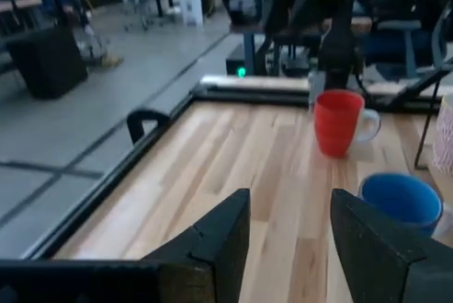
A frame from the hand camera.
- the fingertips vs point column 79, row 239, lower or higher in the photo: higher
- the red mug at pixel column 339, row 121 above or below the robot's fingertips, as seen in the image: above
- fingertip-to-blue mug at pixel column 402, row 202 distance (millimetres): 304
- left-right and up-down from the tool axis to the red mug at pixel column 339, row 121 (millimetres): 111 to the right, 70 down
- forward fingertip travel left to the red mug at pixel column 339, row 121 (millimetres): 397
